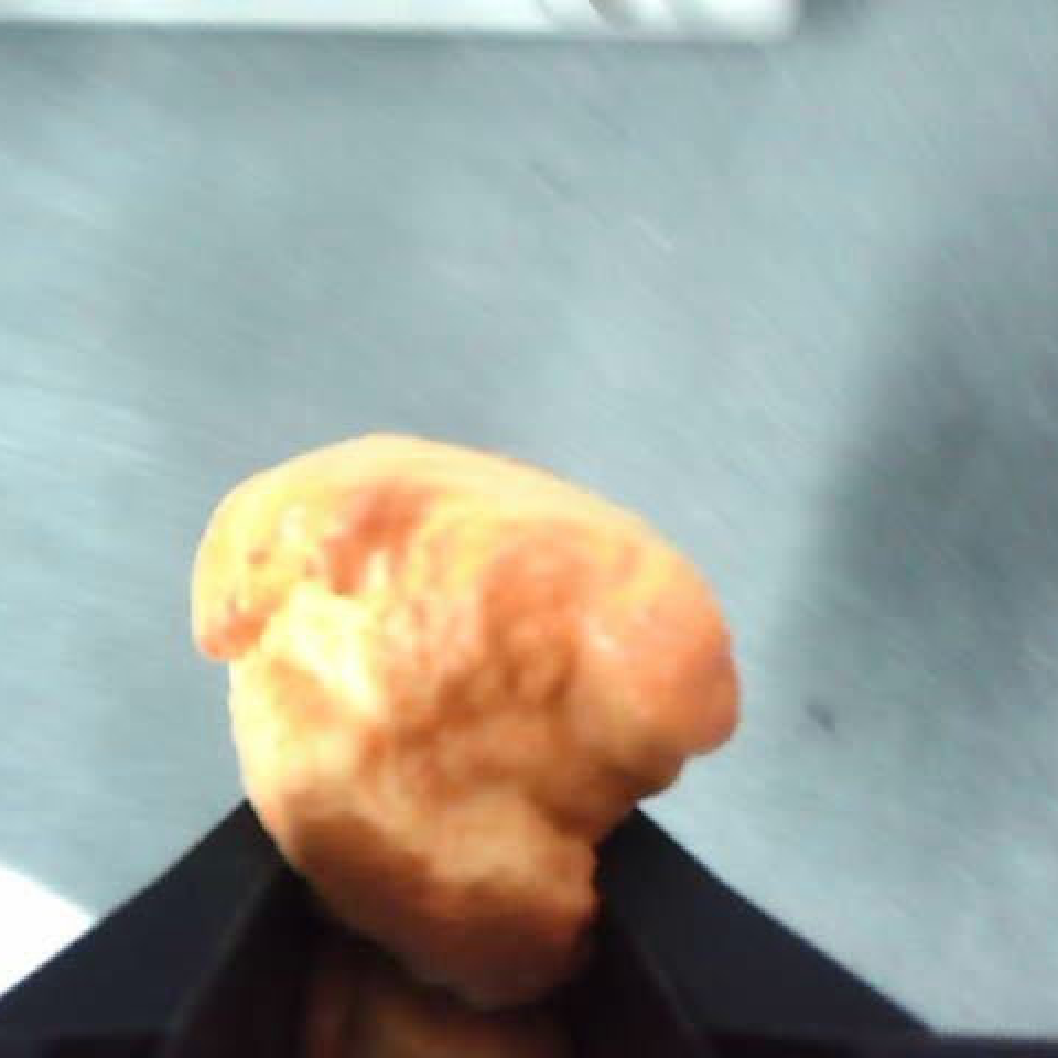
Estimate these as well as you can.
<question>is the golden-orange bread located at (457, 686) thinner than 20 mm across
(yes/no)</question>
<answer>no</answer>
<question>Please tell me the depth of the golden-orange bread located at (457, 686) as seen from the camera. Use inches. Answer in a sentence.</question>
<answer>The distance from the camera to the golden-orange bread located at (457, 686) is 3.1 in.</answer>
